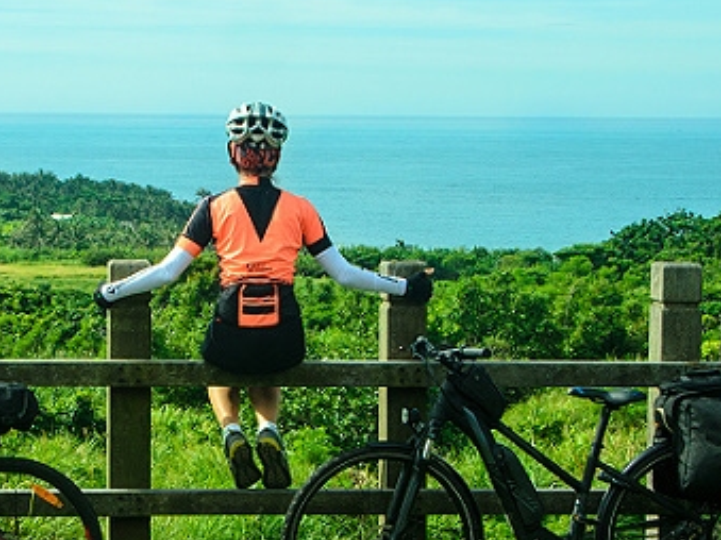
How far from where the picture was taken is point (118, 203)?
757 inches

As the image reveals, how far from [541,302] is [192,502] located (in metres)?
5.89

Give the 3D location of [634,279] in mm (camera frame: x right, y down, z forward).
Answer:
(2482, 84, 13497)

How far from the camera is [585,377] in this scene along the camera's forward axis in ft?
22.1

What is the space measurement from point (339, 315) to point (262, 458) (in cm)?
478

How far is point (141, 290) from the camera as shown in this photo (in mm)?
6409

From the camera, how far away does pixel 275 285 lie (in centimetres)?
651

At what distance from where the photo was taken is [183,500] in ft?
21.5

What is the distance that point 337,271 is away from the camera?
662 centimetres

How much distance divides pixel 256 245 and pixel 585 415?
487cm

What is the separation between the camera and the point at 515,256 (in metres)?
15.8

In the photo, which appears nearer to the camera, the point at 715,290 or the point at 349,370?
the point at 349,370

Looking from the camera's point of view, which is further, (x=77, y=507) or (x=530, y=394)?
(x=530, y=394)

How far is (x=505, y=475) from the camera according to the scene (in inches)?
255

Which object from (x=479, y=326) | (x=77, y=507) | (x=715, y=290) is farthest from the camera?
(x=715, y=290)

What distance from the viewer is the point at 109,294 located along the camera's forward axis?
640 cm

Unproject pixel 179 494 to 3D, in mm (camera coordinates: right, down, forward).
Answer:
(-822, 1022, 6545)

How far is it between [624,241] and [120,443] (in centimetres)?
1042

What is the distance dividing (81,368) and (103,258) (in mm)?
9381

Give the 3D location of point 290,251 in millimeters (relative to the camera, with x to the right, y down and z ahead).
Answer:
(-318, -82, 6542)

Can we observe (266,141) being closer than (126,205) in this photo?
Yes

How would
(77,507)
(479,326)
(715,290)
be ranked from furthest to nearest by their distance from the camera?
1. (715,290)
2. (479,326)
3. (77,507)

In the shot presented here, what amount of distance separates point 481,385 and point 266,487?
3.59 ft
